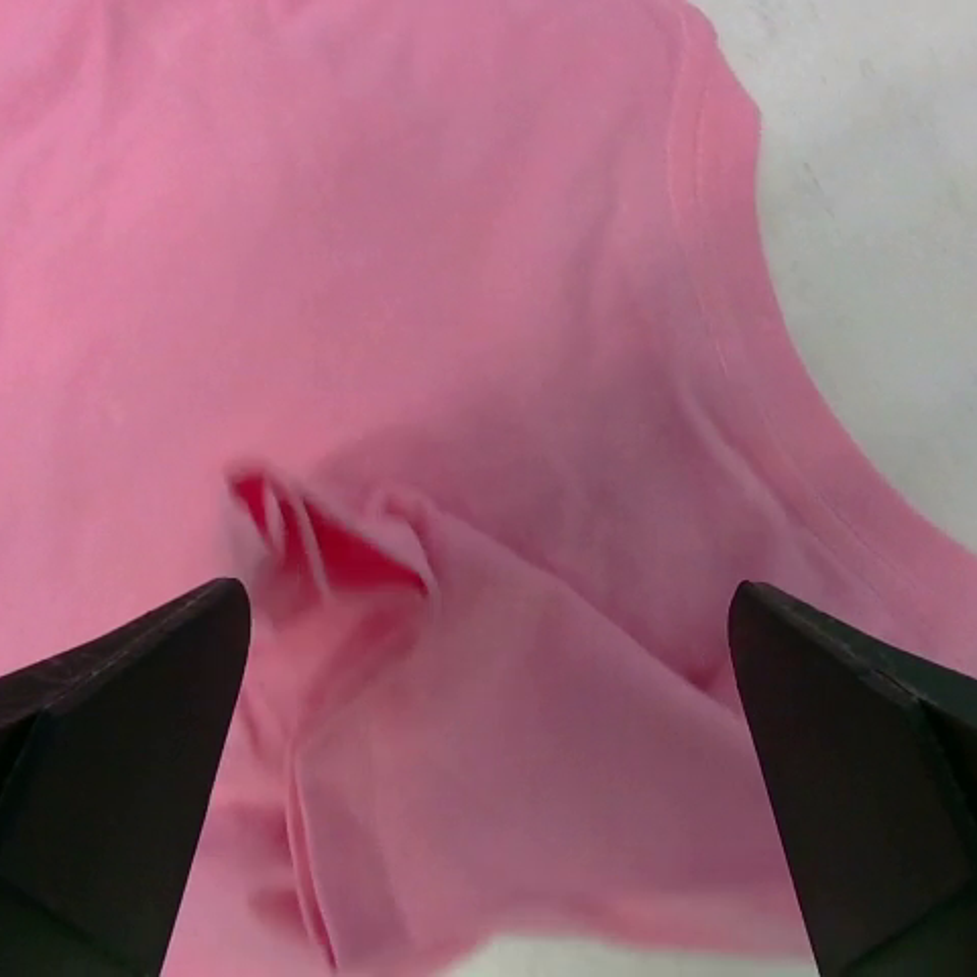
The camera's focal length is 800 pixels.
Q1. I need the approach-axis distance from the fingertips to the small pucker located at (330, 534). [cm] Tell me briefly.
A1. About 4.5 centimeters, forward only.

